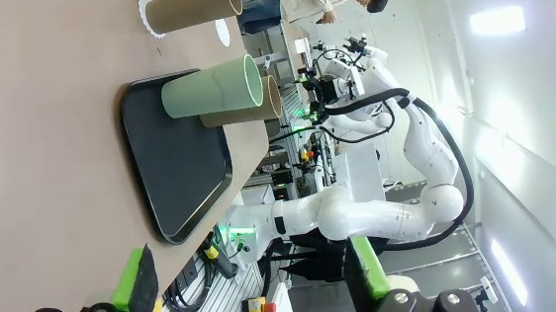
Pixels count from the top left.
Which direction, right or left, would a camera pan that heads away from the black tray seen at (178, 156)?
right
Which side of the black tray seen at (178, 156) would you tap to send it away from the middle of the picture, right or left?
right
